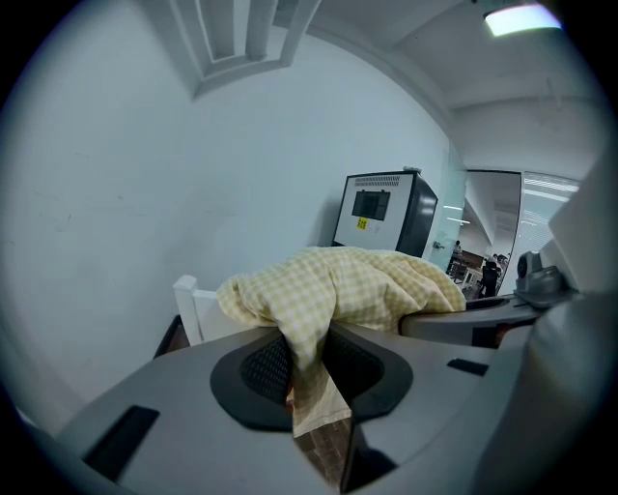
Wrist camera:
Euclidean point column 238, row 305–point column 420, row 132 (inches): 79.3
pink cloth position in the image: No pink cloth in this image.
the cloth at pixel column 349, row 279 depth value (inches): 4.0
